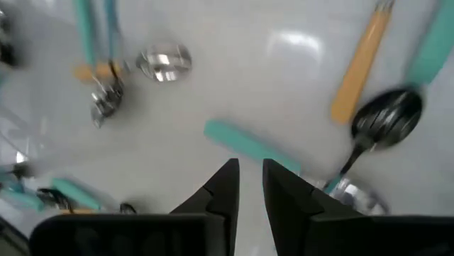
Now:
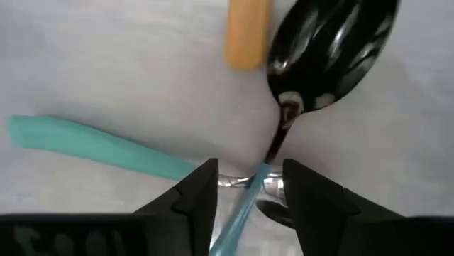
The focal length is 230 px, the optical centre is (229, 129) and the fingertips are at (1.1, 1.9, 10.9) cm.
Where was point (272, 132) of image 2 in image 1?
[347, 158]
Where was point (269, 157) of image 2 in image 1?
[342, 172]
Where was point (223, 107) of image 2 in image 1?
[321, 138]
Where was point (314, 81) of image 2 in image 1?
[377, 134]
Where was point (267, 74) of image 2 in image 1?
[352, 126]
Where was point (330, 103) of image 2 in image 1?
[384, 149]
